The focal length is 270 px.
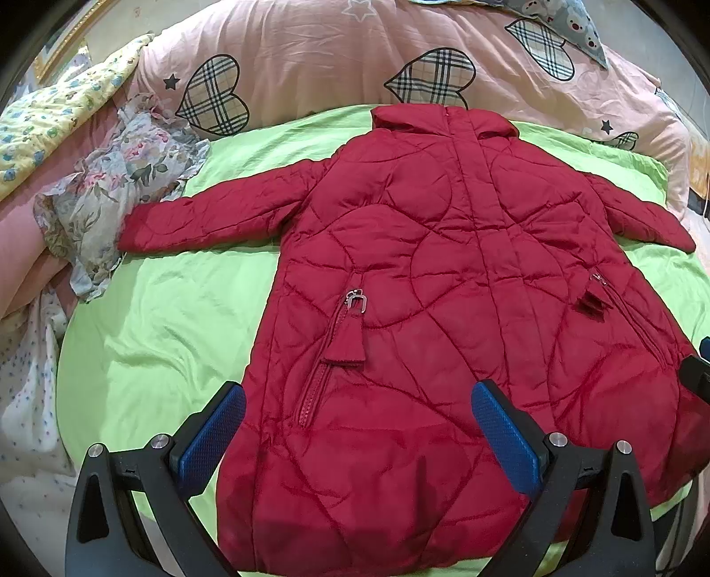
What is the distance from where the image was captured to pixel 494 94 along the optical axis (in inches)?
15.85

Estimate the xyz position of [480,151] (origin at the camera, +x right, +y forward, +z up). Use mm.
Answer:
(191, 359, 228)

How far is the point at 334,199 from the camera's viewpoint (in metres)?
0.354

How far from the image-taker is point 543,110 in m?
0.406

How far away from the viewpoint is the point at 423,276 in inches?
12.27

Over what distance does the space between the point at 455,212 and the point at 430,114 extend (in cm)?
18.5

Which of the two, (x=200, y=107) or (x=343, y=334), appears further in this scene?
(x=200, y=107)

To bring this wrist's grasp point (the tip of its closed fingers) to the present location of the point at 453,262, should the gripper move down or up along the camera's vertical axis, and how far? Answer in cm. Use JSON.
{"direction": "up", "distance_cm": 7.6}

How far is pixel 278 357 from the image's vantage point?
0.249m

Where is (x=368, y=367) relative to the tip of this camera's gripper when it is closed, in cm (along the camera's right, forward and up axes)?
(1.1, 12.6, -3.0)

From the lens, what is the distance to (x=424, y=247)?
0.330 meters

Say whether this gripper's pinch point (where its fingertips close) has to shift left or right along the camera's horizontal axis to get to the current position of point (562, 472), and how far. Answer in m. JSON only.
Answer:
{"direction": "right", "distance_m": 0.056}

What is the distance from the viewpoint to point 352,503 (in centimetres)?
16.0

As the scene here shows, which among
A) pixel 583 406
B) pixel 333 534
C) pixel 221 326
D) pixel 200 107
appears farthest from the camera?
pixel 200 107

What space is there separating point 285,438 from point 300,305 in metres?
0.142

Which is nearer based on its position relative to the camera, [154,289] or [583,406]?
[583,406]

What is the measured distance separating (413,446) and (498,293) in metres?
0.198

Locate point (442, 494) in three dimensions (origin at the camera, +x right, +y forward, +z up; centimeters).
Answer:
(6.5, 16.7, -15.1)

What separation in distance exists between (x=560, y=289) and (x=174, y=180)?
728mm

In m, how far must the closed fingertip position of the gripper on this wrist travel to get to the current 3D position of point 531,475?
0.091

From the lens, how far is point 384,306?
0.293 m

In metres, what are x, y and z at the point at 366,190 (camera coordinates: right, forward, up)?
(0.011, 0.355, 0.144)

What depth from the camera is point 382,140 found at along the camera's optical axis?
14.56 inches

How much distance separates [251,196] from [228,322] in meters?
0.199

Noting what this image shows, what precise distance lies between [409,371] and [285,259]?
0.205 meters

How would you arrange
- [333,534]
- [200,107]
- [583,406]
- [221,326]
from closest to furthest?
1. [333,534]
2. [583,406]
3. [221,326]
4. [200,107]

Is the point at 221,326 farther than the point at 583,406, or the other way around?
the point at 221,326
